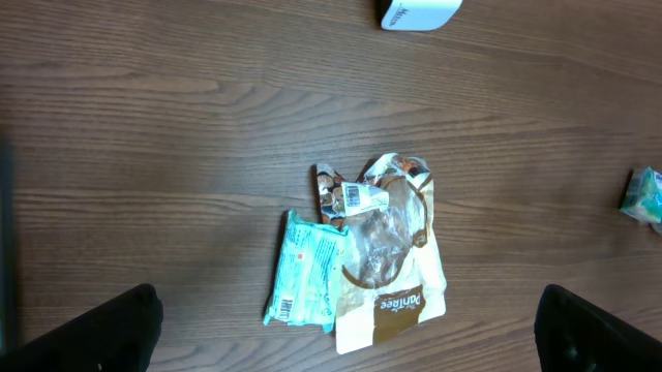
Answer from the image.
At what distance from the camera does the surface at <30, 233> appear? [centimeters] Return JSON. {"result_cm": 31.6}
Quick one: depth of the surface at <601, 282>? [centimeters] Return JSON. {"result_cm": 51.1}
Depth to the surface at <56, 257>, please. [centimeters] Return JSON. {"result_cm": 32.1}
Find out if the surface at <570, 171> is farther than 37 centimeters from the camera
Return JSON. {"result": true}
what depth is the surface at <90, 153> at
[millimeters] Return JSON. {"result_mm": 330}
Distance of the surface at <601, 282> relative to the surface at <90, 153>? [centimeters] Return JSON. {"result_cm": 70.2}
